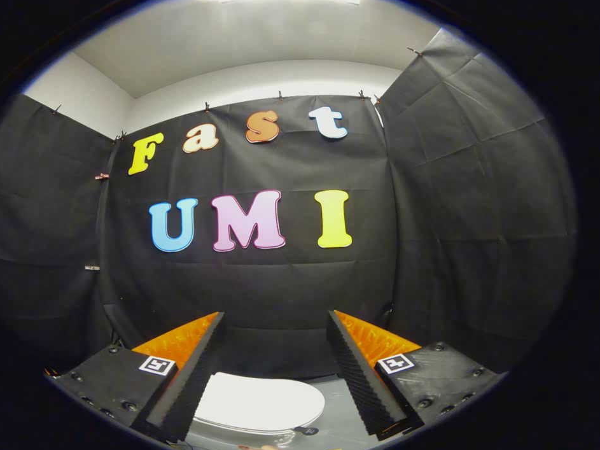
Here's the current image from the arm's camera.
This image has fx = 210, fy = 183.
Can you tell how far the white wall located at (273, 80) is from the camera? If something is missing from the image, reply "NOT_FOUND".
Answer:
About 51 in
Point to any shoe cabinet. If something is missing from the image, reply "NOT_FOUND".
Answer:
NOT_FOUND
